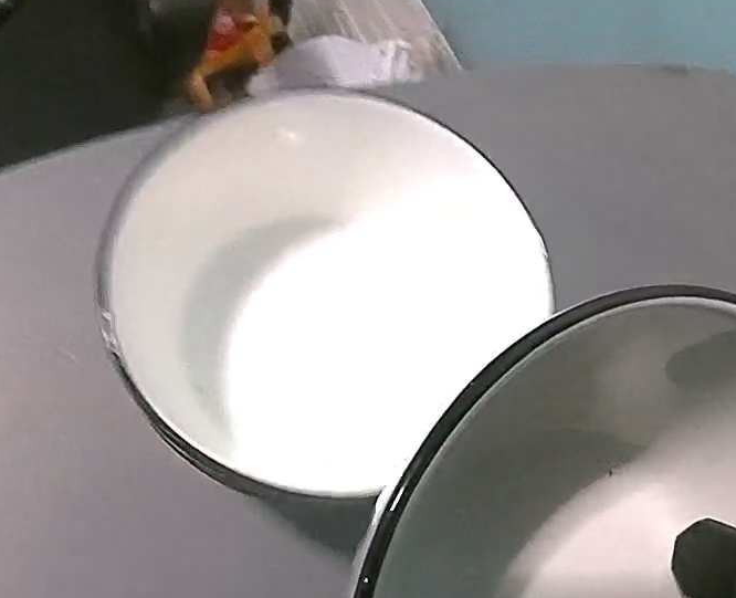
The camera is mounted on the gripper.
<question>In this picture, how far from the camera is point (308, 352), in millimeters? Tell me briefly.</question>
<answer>The camera is separated from point (308, 352) by 229 mm.</answer>
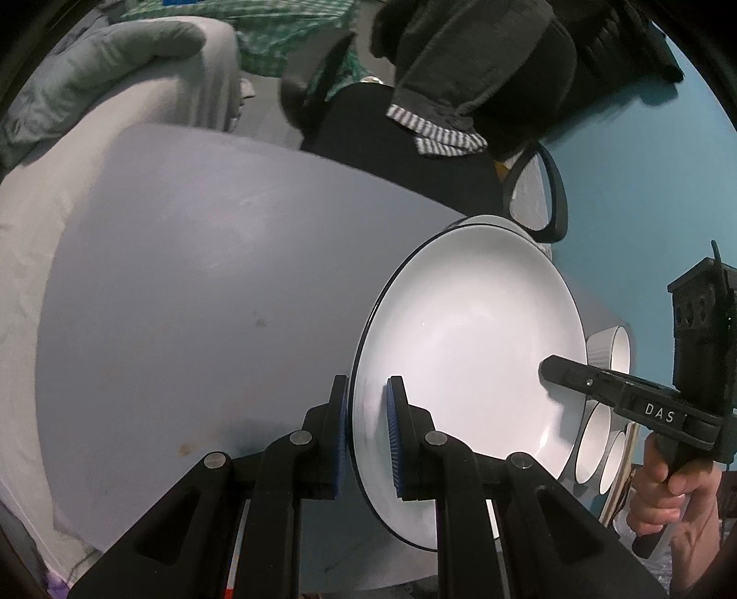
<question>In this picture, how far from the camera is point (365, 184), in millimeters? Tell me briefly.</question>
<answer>The camera is separated from point (365, 184) by 214 mm.</answer>
